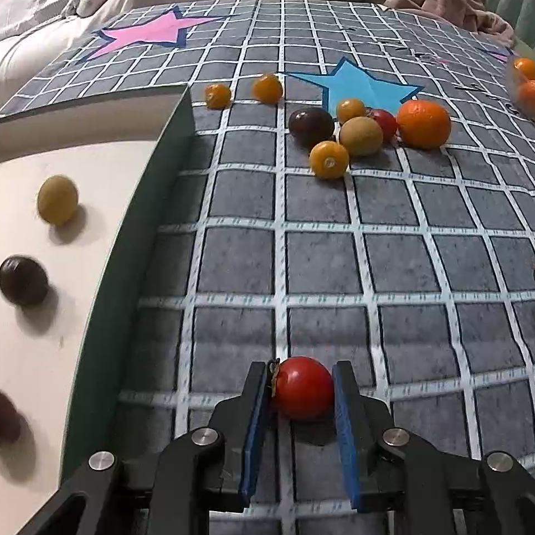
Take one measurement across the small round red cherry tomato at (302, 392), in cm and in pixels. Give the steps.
True size ≈ 2.3 cm
Endpoints: (301, 421), (304, 356)
Size in pixels = sqrt((304 - 301)^2 + (421 - 356)^2) = 65 px
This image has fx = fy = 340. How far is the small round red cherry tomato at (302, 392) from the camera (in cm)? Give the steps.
Depth = focal length * true size / size in pixels = 340 * 2.3 / 65 = 12.0 cm
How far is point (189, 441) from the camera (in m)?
0.08
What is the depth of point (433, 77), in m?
0.29
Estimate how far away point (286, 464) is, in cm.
11.2
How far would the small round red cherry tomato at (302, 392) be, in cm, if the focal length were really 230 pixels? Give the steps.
Depth = focal length * true size / size in pixels = 230 * 2.3 / 65 = 8.1 cm
